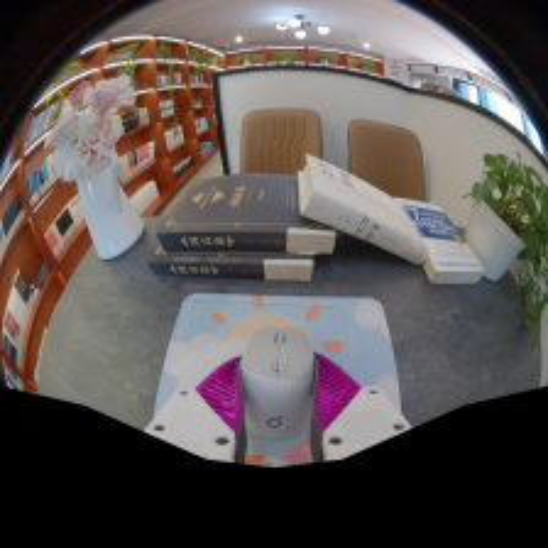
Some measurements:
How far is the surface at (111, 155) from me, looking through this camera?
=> Roughly 0.208 m.
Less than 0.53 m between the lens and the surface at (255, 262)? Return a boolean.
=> True
